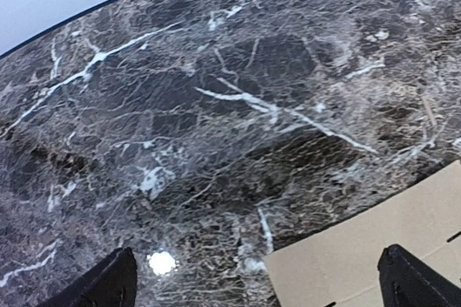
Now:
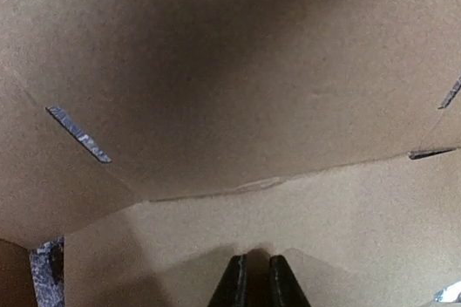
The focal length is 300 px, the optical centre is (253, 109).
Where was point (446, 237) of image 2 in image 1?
out of view
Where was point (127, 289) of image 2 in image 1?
out of view
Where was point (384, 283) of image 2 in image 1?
out of view
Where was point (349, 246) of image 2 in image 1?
out of view
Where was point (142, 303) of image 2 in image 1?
out of view
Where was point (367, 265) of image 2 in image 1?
out of view
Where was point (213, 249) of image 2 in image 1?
out of view
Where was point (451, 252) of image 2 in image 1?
out of view
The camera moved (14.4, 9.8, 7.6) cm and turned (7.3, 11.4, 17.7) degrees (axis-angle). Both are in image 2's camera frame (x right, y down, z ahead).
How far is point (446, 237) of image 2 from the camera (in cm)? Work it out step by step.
Match in image 1: out of view, so can't triangulate
Estimated depth ≈ 9.4 cm
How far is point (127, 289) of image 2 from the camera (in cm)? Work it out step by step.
Match in image 1: out of view, so can't triangulate
Estimated depth ≈ 9.1 cm
